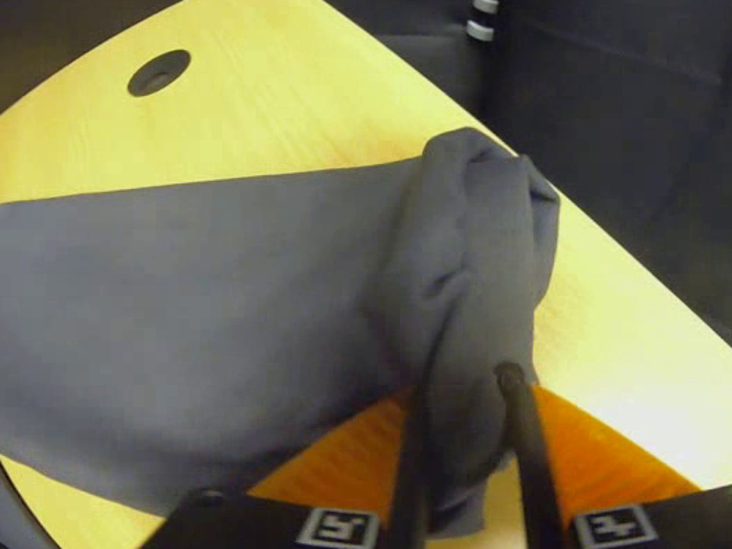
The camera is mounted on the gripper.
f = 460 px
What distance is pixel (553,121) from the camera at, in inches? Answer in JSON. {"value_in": 17.4}
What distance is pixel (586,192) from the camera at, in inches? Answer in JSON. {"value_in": 18.5}
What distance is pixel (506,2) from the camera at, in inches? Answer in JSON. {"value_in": 15.2}
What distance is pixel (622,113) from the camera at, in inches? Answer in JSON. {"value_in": 14.7}
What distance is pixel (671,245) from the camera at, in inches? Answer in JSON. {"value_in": 16.9}
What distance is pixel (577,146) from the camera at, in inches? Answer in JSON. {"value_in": 17.3}
